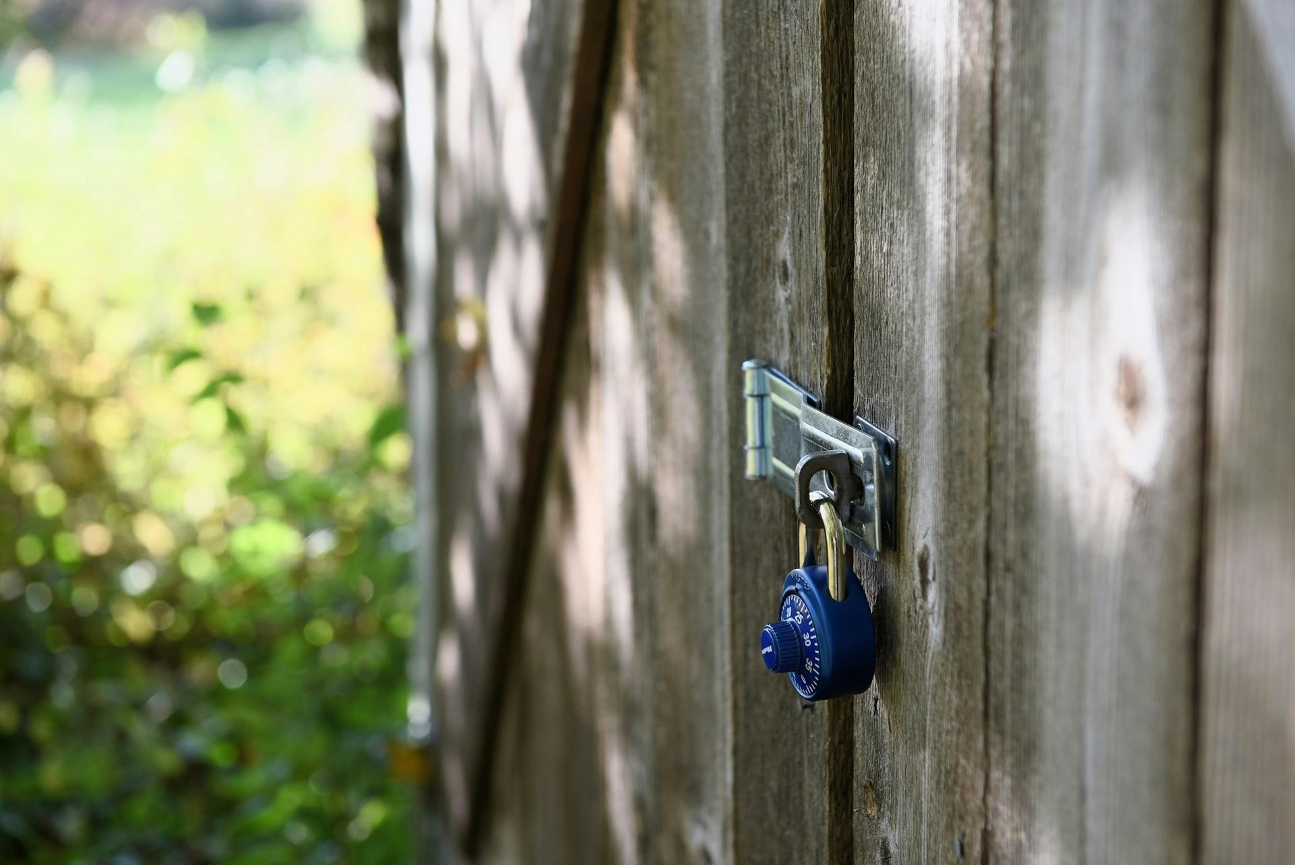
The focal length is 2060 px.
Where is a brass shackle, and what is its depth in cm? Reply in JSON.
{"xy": [833, 543], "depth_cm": 74.3}
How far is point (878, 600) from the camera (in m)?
0.750
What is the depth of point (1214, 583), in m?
0.565
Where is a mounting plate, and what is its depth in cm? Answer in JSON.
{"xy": [812, 432], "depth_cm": 78.5}
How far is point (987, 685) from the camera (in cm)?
67.0
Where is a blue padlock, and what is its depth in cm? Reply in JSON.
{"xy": [823, 623], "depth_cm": 74.3}
